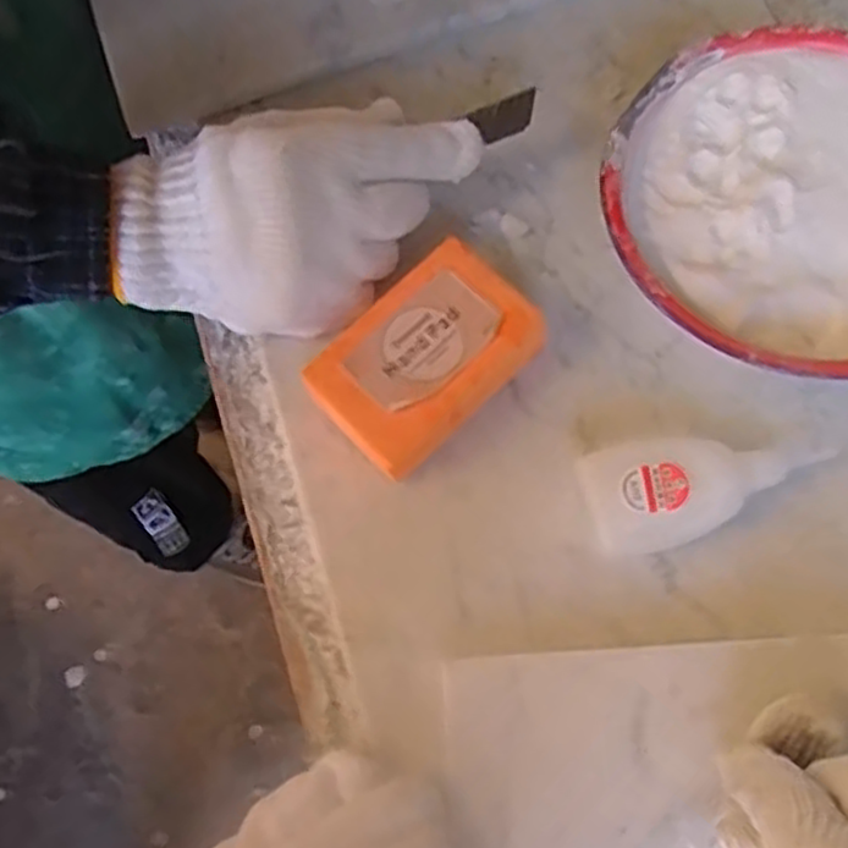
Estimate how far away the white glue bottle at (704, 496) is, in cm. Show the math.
Opposite edges: (595, 530), (835, 449)
True size ≈ 10.6 cm
Apparent size = √((835 - 595)² + (530 - 449)²) = 253 px
Focal length ≈ 850 px
Distance = focal length · true size / apparent size = 850 · 10.6 / 253 = 35.6 cm
